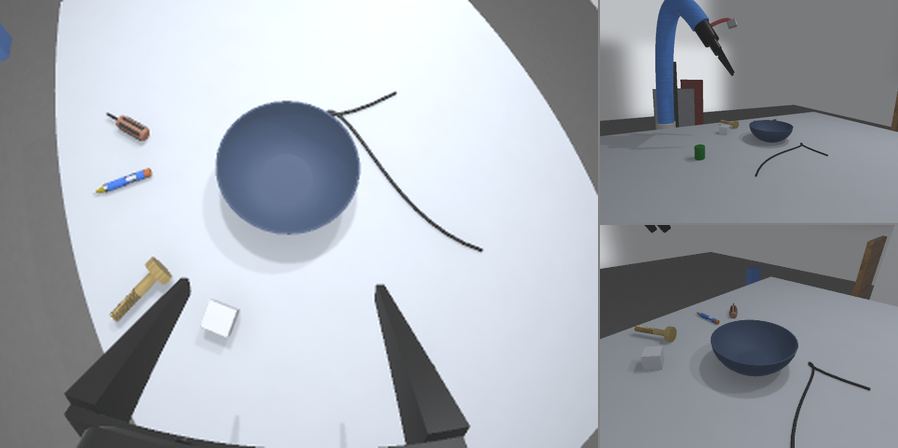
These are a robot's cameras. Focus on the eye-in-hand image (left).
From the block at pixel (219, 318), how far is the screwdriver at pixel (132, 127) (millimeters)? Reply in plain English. The vector from the block at pixel (219, 318) to the screwdriver at pixel (132, 127) has a length of 313 mm.
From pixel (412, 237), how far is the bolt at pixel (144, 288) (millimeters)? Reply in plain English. The vector from pixel (412, 237) to the bolt at pixel (144, 288) has a length of 381 mm.
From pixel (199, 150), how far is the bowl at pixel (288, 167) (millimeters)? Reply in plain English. The vector from pixel (199, 150) to the bowl at pixel (288, 167) has a length of 138 mm.
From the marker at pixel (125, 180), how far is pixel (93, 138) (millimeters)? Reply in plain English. The vector from the marker at pixel (125, 180) to pixel (93, 138) has a length of 117 mm.
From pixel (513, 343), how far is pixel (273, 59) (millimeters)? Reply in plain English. The vector from pixel (513, 343) to pixel (273, 59) has a length of 629 mm.
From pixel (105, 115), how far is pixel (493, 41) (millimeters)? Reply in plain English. The vector from pixel (105, 115) to pixel (493, 41) has a length of 824 mm.
